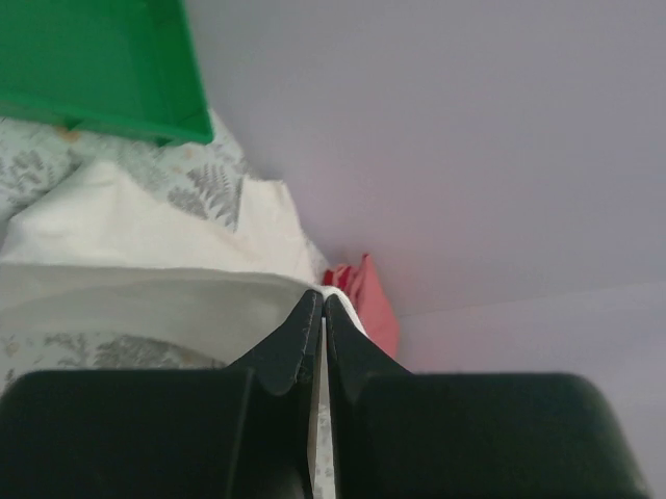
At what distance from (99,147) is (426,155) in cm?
51.2

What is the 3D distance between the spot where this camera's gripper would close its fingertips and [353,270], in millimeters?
729

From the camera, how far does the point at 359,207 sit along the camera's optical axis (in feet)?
2.749

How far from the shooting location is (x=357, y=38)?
1.951ft

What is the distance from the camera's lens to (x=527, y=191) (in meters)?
0.746

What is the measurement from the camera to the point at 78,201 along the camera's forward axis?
41.9 centimetres

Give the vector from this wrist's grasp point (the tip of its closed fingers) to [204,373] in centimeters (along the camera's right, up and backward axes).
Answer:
(-0.9, 0.8, 11.6)

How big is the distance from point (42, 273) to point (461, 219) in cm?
70.4

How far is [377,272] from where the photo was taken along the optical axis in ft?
3.232

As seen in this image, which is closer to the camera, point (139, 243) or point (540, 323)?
point (139, 243)

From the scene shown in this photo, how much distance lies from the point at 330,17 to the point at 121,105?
31.3 centimetres

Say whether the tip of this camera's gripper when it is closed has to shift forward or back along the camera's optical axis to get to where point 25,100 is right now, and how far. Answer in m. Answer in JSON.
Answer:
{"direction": "forward", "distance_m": 0.211}

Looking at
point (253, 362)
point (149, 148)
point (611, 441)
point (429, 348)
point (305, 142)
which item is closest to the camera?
point (611, 441)

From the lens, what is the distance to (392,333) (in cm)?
98.6

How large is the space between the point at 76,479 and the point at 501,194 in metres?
0.821

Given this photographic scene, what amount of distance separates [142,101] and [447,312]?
84.2 cm

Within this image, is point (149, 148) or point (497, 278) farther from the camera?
point (497, 278)

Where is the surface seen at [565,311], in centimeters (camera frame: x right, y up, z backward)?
(54.4, -13.1, -91.5)

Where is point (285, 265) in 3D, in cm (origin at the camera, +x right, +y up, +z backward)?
(-7.6, -2.4, -79.0)

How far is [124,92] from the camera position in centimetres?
53.1

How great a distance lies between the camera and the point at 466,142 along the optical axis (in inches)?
27.33

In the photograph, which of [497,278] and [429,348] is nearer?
[497,278]

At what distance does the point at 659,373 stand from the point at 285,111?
33.37 inches

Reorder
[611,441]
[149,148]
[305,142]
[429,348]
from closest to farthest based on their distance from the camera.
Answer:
[611,441] → [149,148] → [305,142] → [429,348]

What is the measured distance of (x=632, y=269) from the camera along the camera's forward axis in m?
0.841

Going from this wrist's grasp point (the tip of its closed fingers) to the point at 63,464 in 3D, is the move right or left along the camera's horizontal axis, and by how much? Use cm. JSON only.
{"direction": "left", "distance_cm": 1.7}

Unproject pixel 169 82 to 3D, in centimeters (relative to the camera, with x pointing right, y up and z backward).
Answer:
(-22.6, 24.8, -58.8)
